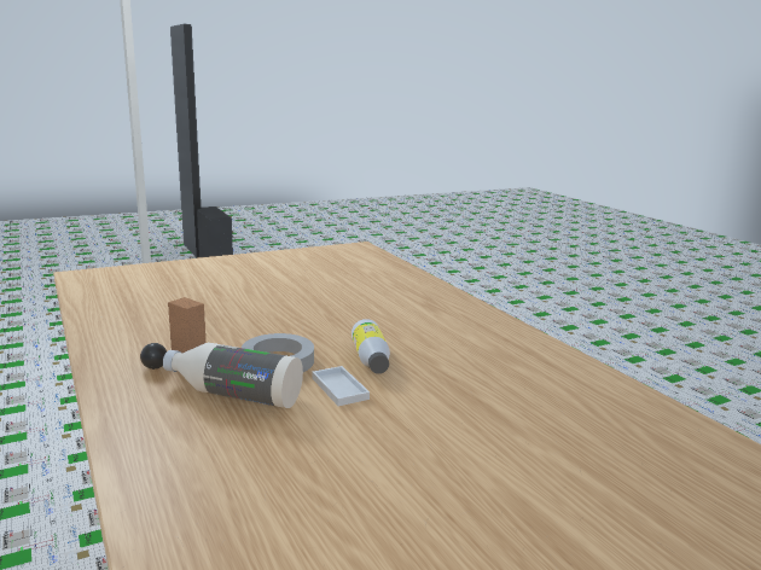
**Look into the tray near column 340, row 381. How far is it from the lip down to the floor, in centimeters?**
approx. 0.9cm

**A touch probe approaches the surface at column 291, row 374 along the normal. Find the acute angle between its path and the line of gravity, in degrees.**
approx. 89°

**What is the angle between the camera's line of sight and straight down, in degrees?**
approx. 72°

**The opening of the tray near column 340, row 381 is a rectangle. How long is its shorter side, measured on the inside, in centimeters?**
approx. 4.3cm

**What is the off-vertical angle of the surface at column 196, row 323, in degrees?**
approx. 0°

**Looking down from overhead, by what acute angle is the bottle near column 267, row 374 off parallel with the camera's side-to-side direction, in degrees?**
approx. 17°

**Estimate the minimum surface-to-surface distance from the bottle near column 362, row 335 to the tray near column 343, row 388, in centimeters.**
approx. 2.9cm

